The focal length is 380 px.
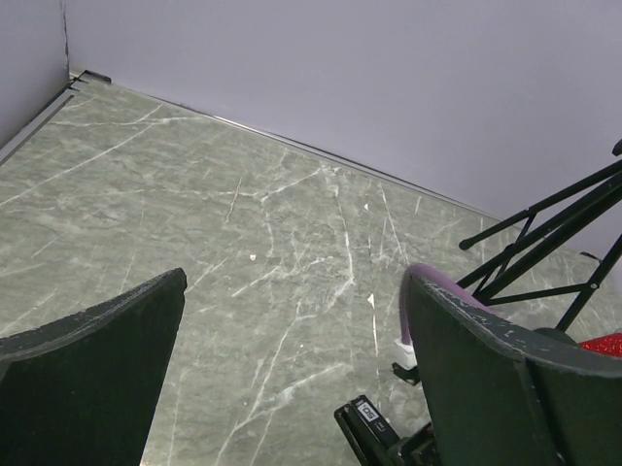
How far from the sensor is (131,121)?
1.955ft

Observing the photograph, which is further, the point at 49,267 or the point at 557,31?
the point at 557,31

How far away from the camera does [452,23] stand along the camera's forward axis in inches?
22.49

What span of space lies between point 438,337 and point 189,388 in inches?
13.12

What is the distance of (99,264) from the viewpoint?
0.425m

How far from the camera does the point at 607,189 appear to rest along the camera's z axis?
0.417 m

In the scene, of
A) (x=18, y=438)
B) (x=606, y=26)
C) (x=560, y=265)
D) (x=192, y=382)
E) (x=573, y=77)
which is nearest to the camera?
(x=18, y=438)

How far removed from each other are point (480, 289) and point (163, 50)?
2.091 ft

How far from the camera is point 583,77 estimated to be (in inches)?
24.27

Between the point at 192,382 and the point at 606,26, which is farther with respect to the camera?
the point at 606,26

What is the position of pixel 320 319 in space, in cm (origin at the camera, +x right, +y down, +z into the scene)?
(1.3, 10.8, 48.6)

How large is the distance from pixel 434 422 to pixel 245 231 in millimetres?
445

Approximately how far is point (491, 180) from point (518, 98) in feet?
0.569

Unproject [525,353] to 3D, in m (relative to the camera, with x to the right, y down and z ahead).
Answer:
(0.041, 0.023, 0.072)

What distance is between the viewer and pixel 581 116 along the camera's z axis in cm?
66.2

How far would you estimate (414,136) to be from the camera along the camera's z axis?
71.1cm

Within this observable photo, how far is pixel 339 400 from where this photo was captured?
1.395 ft

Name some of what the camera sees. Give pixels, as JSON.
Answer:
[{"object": "stapler", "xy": [374, 427]}]
